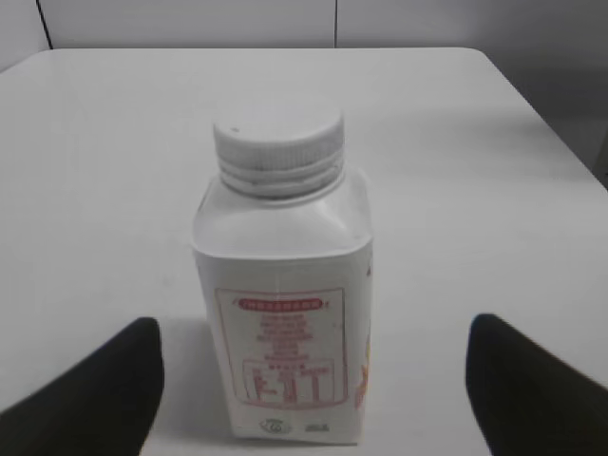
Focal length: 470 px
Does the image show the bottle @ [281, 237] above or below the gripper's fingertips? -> In the image, the bottle @ [281, 237] is above the gripper's fingertips.
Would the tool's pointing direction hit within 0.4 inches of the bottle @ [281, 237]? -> no
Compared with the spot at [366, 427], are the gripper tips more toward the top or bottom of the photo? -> The gripper tips are closer to the top edge than the spot at [366, 427].
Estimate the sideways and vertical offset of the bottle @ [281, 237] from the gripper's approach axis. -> The gripper should go 9 millimetres left and 21 millimetres up.
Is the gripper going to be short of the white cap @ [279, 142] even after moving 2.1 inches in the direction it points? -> no
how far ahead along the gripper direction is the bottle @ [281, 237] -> Around 24 millimetres forward.
